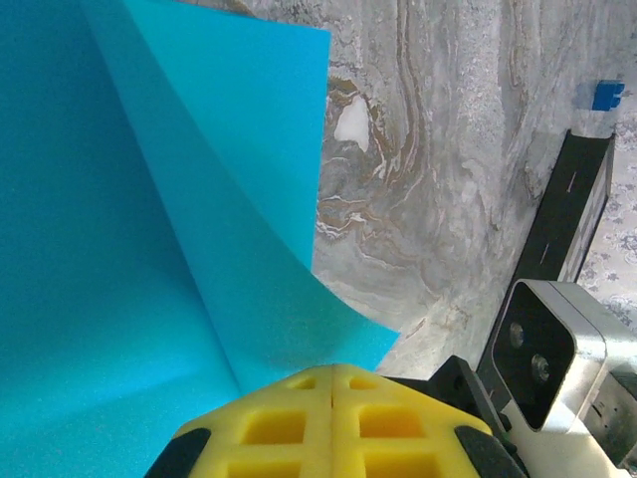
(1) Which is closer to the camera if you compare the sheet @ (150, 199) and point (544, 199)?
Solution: the sheet @ (150, 199)
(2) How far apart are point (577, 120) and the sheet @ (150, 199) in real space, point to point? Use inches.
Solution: 19.9 in
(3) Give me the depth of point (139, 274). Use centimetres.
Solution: 8.7 cm
